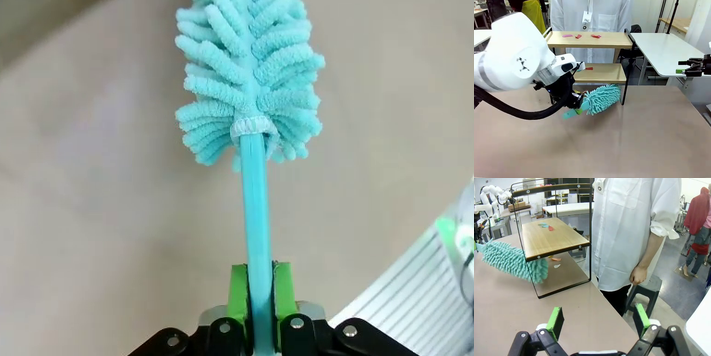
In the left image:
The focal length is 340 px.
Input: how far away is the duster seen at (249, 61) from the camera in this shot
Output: 5.0 inches
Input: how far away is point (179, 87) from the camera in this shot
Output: 11.7 inches
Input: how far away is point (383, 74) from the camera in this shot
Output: 13.8 inches
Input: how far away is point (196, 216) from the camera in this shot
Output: 12.0 inches
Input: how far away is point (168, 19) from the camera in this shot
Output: 11.5 inches
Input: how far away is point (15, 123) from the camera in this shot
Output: 10.3 inches
